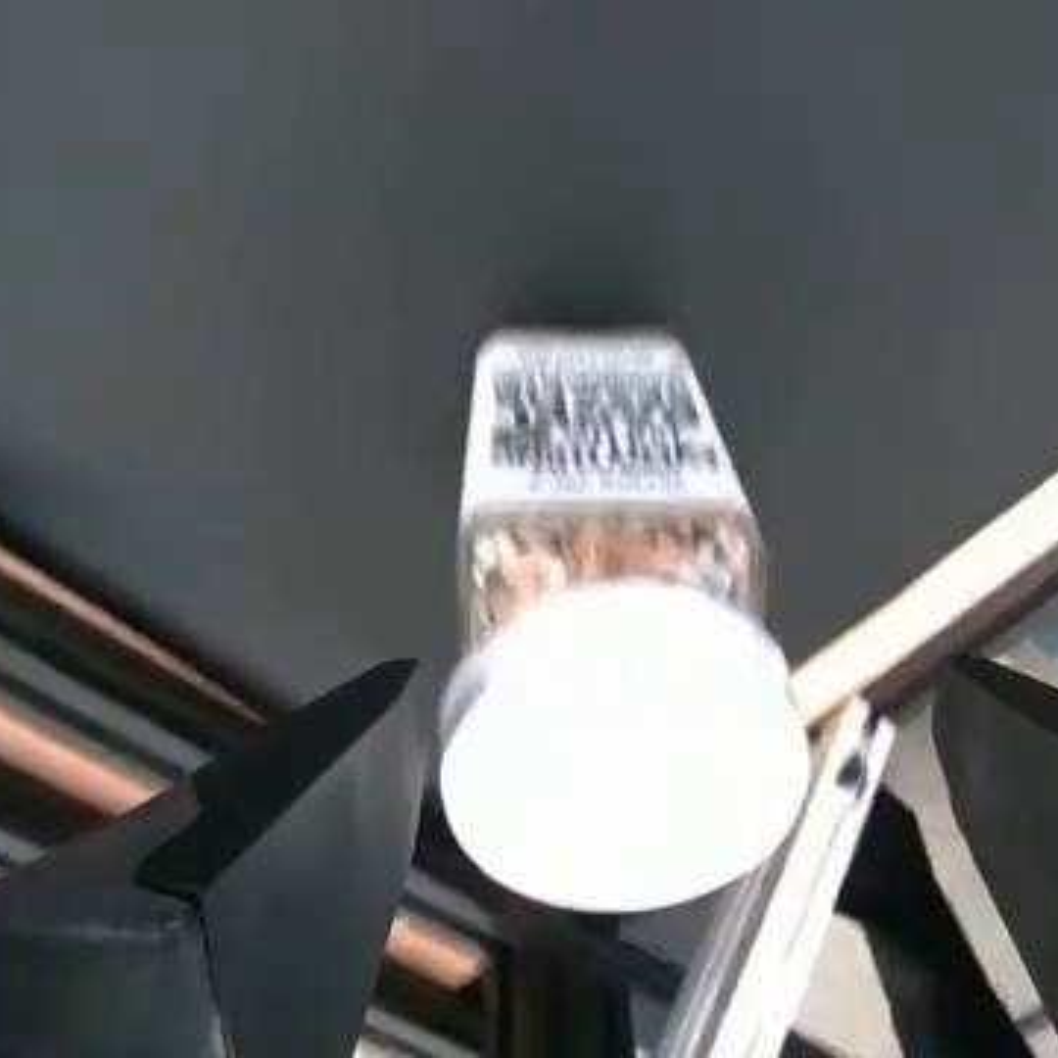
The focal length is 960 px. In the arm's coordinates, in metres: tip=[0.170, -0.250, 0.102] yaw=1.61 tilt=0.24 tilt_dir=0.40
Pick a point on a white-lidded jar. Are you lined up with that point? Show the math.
White-lidded jar: at (621, 724)
Spot straight below the gripper: (664, 687)
Gap right in the image ≈ -0.005 m
Gap up in the image ≈ -0.005 m
Image right, in the arm's axes = (cos(yaw), sin(yaw)) = (cos(1.61), sin(1.61)) = (-0.039, 0.999)
Image up, in the arm's axes = (-sin(yaw), cos(yaw)) = (-0.999, -0.039)
Move = gap right · image right + gap up · image up = -0.005 · (-0.039, 0.999) + (-0.005) · (-0.999, -0.039) = (0.005, -0.005) m
New position = tip + move = (0.170, -0.250) + (0.005, -0.005) = (0.175, -0.255) m
Length of the move = √(0.005² + (-0.005)²) = 0.007 m
Lined up (within 0.02 m)? 0.007 < 0.02, so yes
